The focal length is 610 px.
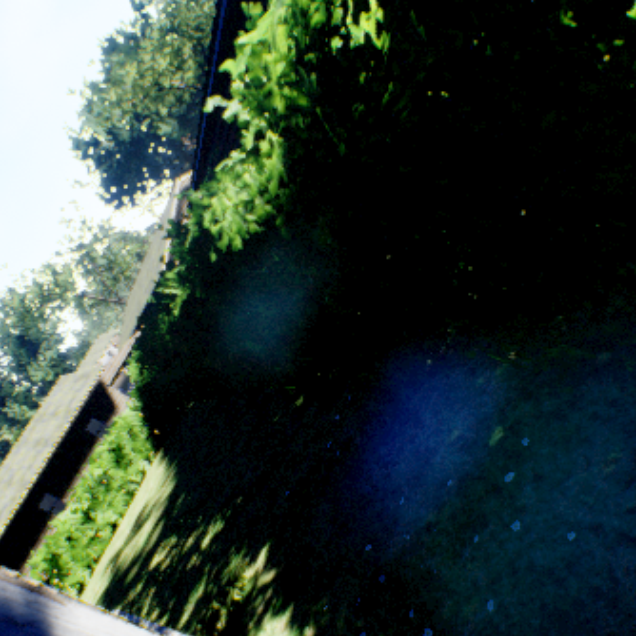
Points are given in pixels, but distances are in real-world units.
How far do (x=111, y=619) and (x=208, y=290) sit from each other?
4843 millimetres

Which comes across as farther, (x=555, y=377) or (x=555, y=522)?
(x=555, y=377)

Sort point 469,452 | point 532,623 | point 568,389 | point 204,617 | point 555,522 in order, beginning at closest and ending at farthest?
point 532,623, point 555,522, point 568,389, point 469,452, point 204,617

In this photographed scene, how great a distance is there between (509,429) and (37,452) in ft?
119

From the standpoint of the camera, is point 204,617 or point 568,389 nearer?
point 568,389

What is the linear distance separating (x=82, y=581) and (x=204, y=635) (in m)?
19.0

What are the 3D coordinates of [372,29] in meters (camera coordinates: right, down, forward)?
(0.26, -1.36, 3.02)

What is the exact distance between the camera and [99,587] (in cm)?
2095

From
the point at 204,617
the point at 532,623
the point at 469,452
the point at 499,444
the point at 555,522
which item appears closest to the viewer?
the point at 532,623

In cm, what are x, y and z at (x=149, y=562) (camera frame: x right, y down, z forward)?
(-430, 630, 1527)

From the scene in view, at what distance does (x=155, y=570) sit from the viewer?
1411 cm

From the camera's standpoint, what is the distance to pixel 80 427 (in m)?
36.4

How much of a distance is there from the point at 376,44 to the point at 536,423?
9.55 feet

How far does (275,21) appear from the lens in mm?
2532

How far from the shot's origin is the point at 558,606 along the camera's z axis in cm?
337

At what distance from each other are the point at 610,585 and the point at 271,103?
308 centimetres

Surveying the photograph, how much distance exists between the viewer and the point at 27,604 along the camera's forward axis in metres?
1.97

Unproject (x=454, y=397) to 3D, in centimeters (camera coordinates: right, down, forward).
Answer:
(134, 79, 590)

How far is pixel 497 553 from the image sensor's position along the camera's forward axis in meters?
4.08

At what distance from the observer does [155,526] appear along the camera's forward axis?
1752 cm

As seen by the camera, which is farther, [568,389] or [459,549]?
[459,549]

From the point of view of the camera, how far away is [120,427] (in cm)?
2716

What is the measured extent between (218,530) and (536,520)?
824cm
